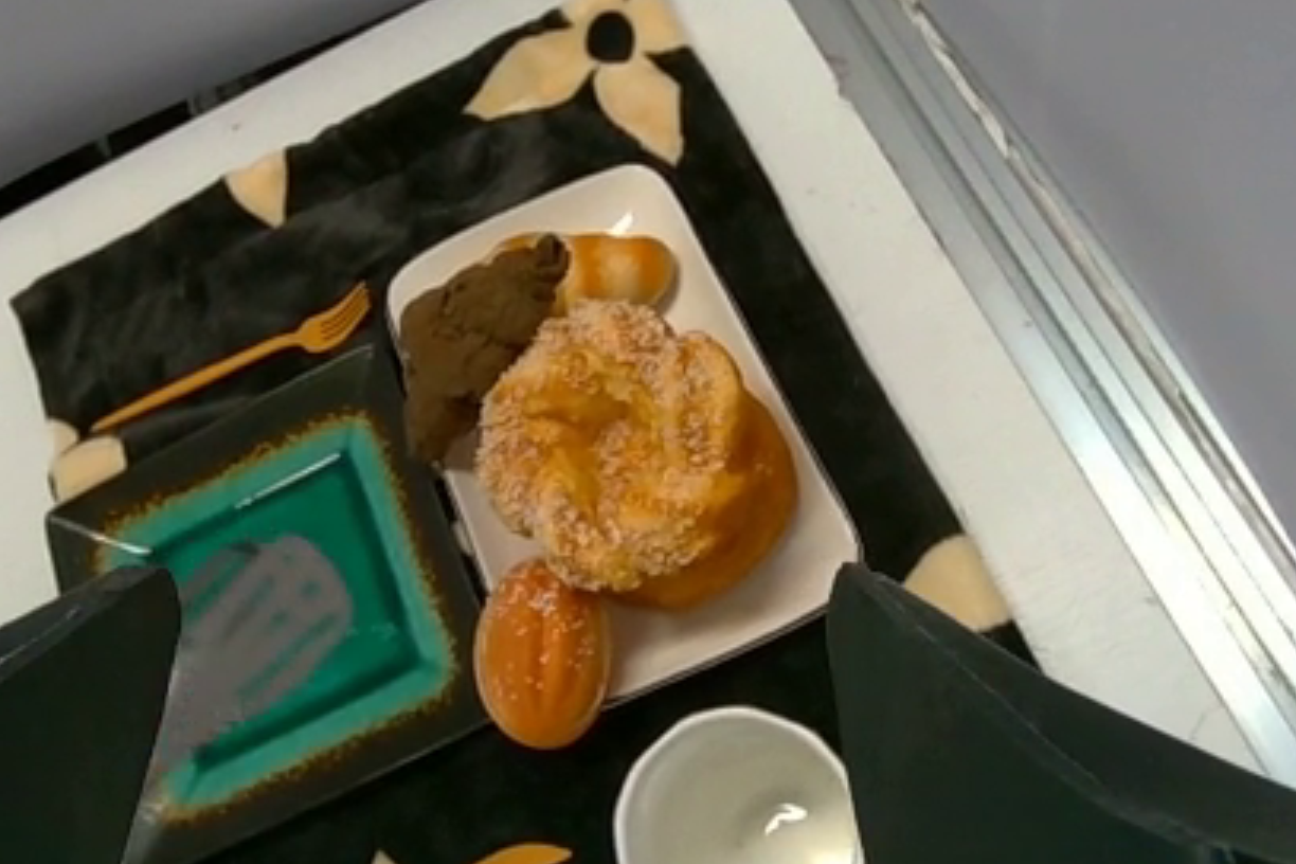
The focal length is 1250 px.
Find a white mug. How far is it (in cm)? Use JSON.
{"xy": [741, 840], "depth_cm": 44.7}
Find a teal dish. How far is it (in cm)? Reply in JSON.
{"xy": [366, 513], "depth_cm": 61.3}
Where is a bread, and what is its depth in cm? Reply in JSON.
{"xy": [544, 652], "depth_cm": 49.5}
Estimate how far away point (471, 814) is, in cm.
54.0
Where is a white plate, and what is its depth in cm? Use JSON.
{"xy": [694, 268], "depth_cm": 60.3}
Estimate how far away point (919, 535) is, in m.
0.530
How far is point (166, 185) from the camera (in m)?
0.748
